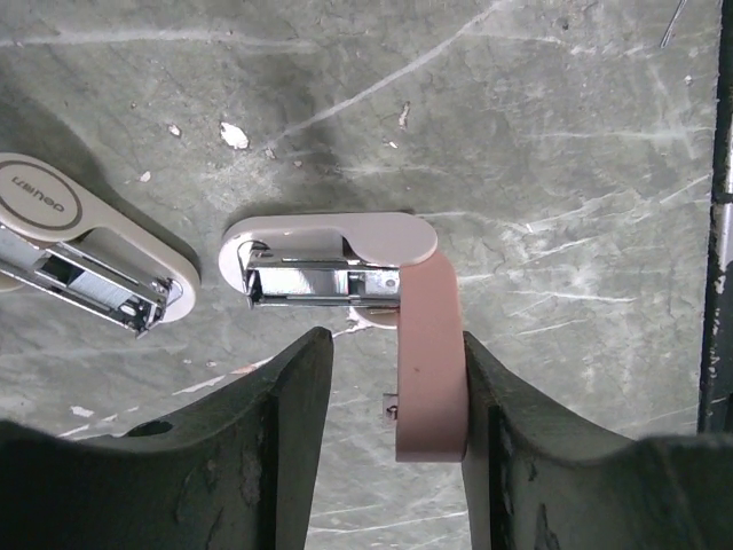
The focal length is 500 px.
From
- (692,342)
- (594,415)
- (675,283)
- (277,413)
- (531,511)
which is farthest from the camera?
(594,415)

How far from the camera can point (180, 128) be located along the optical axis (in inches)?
5.38

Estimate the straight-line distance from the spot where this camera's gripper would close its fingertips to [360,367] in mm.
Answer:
61

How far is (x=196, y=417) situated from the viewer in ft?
0.28

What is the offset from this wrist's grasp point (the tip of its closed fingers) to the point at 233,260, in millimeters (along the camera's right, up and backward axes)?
(-48, 23, -6)

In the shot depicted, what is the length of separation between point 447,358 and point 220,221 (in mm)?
82

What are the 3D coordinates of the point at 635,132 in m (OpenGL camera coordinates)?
(0.082, 0.044, -0.144)

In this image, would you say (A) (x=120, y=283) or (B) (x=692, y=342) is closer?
(A) (x=120, y=283)

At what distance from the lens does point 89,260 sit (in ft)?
0.46

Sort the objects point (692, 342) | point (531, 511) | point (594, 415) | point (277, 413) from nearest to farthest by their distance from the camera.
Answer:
point (531, 511)
point (277, 413)
point (692, 342)
point (594, 415)

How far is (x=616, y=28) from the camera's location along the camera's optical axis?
0.12m

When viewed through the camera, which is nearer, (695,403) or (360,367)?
(360,367)

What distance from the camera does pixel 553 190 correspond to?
15.6 cm

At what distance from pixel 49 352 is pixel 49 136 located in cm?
8.8

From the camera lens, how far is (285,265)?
0.15m

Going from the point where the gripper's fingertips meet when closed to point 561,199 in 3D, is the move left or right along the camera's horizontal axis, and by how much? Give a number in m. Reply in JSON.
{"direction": "right", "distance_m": 0.057}

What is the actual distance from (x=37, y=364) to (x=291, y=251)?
113 mm

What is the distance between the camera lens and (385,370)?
0.21 m

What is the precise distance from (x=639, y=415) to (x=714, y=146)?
15.8cm

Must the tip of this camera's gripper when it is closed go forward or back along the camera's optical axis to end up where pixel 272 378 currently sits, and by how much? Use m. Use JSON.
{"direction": "back", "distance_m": 0.046}

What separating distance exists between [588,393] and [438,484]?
0.10 metres

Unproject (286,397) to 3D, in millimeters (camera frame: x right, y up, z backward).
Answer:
(-17, -27, -110)

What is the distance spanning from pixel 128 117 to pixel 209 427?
0.307 feet

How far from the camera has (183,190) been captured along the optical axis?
0.489 ft

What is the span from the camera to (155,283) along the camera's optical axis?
6.07 inches

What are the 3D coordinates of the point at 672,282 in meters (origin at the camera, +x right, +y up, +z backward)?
(0.123, -0.003, -0.188)

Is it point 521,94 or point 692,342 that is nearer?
point 521,94
